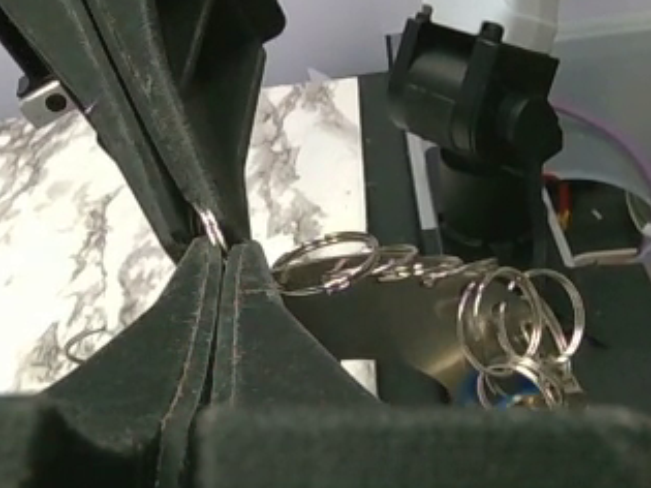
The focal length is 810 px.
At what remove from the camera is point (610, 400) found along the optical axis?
430 mm

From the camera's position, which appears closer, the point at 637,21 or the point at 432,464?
the point at 432,464

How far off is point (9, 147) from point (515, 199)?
47.0 centimetres

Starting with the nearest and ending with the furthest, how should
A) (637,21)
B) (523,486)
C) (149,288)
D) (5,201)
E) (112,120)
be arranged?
(523,486)
(112,120)
(149,288)
(5,201)
(637,21)

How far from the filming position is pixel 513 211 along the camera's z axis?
49.9 cm

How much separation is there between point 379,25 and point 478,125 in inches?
14.29

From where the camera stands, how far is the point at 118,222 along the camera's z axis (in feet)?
2.00

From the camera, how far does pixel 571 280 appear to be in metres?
0.50

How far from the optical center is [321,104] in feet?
2.33

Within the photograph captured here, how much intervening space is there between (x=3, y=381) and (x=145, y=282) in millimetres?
111

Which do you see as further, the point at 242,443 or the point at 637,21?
the point at 637,21

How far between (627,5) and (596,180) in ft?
0.84

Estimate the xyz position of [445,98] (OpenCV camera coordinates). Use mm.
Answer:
(65, -80, 442)

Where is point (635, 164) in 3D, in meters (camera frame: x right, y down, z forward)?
(0.216, -0.057, 0.579)

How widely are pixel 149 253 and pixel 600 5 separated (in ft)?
1.54

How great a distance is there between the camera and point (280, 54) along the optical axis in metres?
0.78

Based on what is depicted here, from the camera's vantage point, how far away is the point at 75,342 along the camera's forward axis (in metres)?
0.51

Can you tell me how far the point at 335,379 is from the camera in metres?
0.09

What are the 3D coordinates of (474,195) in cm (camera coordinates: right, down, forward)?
(8.9, -3.0, 49.6)

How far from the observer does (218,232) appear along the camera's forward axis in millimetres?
153

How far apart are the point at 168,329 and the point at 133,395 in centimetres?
2.1

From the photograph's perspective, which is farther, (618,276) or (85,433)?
(618,276)

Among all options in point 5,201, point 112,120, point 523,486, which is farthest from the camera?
point 5,201
